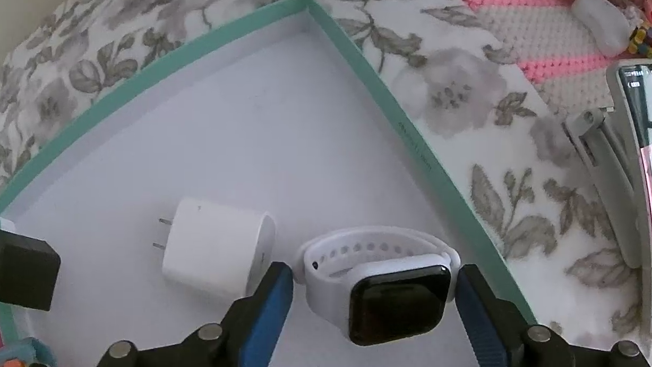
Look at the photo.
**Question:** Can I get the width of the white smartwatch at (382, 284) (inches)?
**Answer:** ~2.0 inches.

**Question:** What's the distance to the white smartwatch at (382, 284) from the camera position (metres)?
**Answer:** ~0.095 metres.

